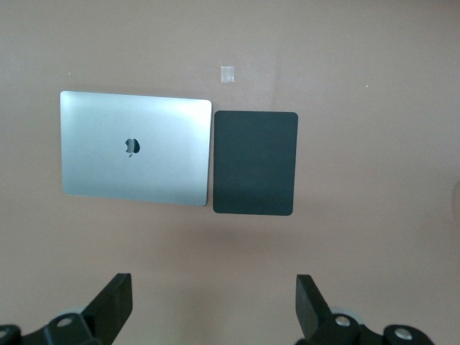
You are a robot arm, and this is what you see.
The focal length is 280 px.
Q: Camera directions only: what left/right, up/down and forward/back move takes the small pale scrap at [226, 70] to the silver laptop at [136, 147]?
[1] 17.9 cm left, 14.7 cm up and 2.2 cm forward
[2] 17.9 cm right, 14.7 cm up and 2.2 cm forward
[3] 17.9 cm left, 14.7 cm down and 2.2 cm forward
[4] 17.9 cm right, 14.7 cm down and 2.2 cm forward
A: [3]
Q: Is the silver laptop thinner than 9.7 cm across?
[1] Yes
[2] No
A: [2]
